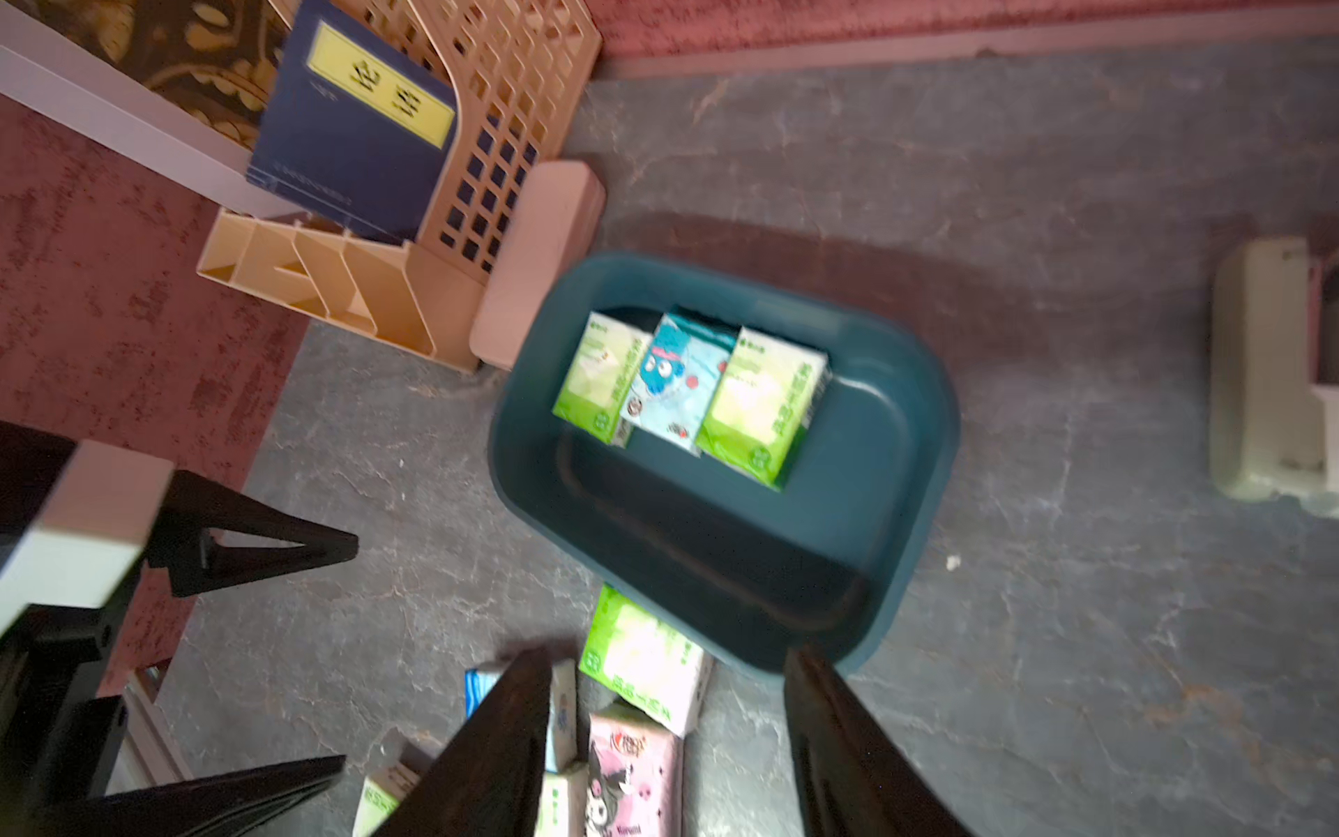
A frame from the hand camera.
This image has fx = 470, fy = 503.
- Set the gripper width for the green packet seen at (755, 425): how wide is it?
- I'd put it at 5.4 cm.
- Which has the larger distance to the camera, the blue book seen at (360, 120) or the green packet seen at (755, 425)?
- The blue book is more distant.
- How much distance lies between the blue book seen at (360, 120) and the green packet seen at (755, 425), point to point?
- Around 36.3 cm.
